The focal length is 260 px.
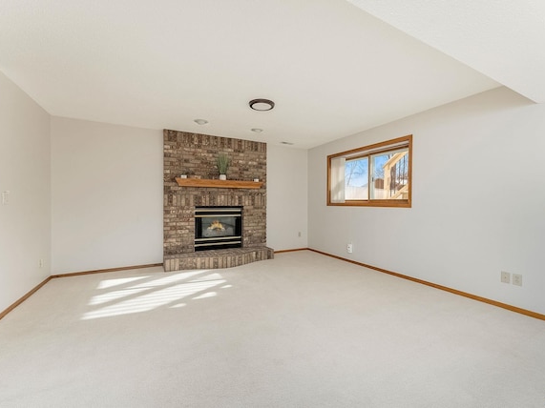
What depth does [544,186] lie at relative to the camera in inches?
94.1

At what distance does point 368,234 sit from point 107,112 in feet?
14.3

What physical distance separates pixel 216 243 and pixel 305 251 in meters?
2.00

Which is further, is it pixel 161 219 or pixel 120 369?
pixel 161 219

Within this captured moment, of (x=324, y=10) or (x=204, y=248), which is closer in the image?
(x=324, y=10)

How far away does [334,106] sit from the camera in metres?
3.29

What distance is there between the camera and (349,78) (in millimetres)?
2539

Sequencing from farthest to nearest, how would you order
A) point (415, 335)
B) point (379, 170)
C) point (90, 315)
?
point (379, 170), point (90, 315), point (415, 335)

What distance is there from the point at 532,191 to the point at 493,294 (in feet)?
3.77

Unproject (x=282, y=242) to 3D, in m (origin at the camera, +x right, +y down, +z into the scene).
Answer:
(0.22, 0.85, 5.71)

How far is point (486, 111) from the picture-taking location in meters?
2.78

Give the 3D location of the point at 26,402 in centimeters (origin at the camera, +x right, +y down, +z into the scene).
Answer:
(-134, 109, 148)

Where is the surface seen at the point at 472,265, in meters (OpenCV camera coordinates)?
(2.33, 0.71, 2.91)

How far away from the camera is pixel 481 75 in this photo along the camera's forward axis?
2393 millimetres

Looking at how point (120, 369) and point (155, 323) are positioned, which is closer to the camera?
point (120, 369)

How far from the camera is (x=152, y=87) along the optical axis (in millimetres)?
2852

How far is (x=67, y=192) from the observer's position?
13.1 feet

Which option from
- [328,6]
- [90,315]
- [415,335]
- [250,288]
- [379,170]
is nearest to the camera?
[328,6]

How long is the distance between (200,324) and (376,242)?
9.82 feet

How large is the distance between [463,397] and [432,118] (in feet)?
10.2

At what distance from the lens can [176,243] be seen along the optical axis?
4.65 m

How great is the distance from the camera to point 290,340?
2050 mm

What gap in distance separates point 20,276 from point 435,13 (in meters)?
4.40
